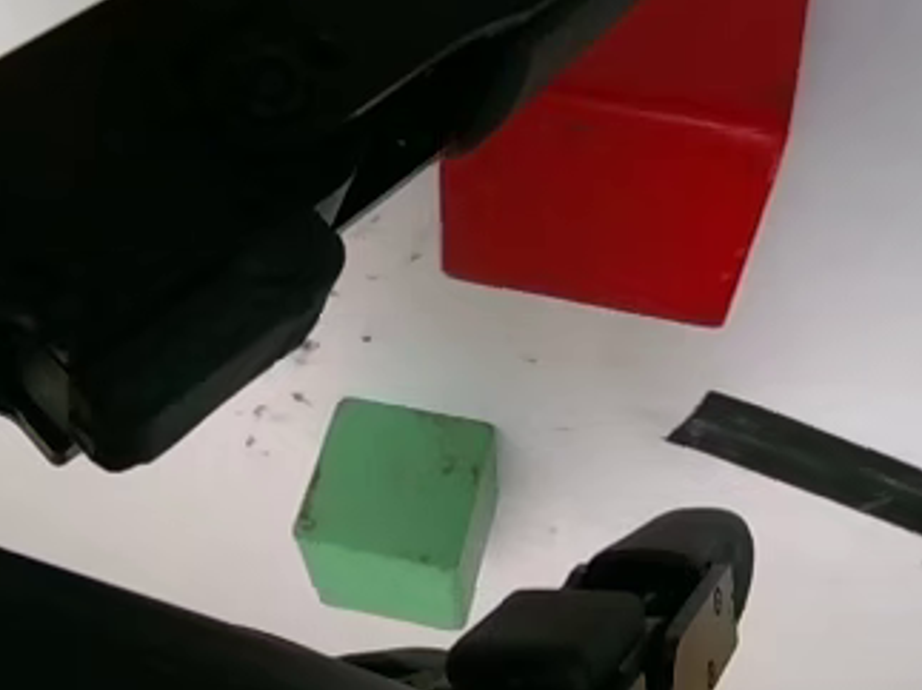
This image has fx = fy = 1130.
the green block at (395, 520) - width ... 5.2 centimeters
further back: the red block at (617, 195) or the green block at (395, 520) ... the green block
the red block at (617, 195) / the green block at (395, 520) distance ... 16.1 centimeters
